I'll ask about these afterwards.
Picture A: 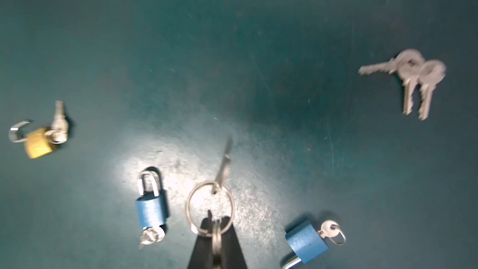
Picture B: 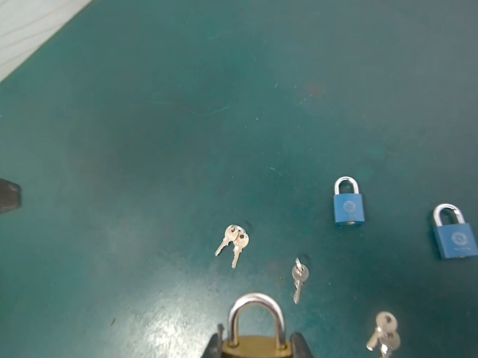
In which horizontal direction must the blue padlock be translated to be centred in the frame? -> left
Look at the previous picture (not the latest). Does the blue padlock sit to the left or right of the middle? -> left
